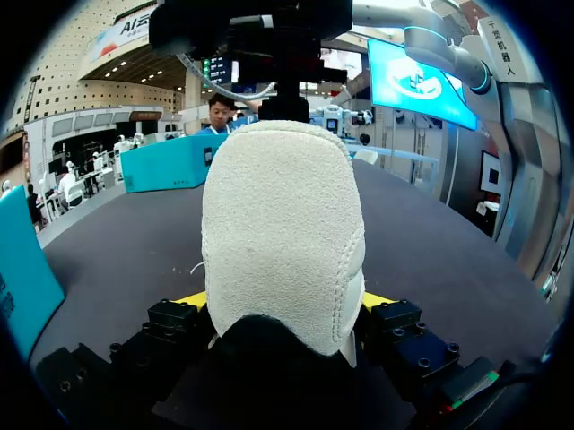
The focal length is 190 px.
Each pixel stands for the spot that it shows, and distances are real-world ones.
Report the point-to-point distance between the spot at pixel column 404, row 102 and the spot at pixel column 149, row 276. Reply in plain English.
About 173.1 centimeters.

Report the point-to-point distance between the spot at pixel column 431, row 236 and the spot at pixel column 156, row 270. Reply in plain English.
About 36.6 centimeters.

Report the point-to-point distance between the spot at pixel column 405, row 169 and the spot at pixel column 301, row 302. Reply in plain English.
About 386.3 centimeters.

